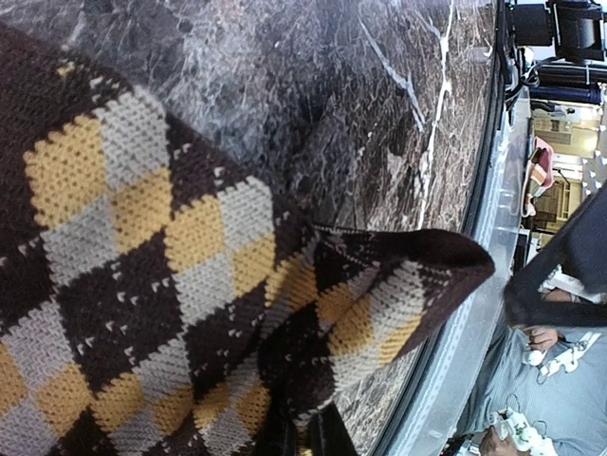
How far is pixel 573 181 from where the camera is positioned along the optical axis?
3095 millimetres

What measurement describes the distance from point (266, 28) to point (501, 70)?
38.3 centimetres

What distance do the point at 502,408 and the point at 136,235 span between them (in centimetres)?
110.1

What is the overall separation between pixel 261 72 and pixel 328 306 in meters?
0.061

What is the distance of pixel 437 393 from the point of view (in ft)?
0.948

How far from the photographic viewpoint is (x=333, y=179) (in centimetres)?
10.7

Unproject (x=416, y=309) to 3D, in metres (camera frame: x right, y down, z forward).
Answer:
(0.026, 0.017, 0.066)

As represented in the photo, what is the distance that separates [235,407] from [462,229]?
0.743ft

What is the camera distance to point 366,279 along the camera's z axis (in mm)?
72

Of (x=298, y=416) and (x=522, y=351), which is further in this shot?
(x=522, y=351)

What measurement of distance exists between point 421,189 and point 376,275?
0.357 ft

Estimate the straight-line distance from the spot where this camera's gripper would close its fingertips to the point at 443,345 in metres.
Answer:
0.213

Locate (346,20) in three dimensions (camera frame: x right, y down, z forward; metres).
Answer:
(0.018, -0.074, 0.099)

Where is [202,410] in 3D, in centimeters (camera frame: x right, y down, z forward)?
(-2.3, 4.4, 6.9)

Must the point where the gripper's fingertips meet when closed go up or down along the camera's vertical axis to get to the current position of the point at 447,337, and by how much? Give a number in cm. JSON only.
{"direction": "down", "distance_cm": 4.3}

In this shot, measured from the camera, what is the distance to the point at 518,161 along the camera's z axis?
1.538ft

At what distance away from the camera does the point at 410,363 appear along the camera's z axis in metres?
0.205

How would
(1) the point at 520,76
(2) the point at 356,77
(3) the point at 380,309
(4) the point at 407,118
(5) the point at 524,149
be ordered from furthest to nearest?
(5) the point at 524,149
(1) the point at 520,76
(4) the point at 407,118
(2) the point at 356,77
(3) the point at 380,309

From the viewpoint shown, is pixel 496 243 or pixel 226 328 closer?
pixel 226 328

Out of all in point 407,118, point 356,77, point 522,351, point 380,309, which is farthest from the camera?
point 522,351

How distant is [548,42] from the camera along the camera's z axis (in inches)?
11.41

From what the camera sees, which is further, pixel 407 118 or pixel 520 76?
pixel 520 76

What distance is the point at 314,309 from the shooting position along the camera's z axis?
7.7 cm

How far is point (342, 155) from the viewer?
0.109 metres

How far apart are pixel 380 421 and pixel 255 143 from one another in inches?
7.91

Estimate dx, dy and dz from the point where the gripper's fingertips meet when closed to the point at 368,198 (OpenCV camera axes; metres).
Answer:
(0.026, -0.064, 0.035)

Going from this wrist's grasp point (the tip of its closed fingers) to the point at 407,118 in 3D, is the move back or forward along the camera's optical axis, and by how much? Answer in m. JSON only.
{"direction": "forward", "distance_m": 0.050}
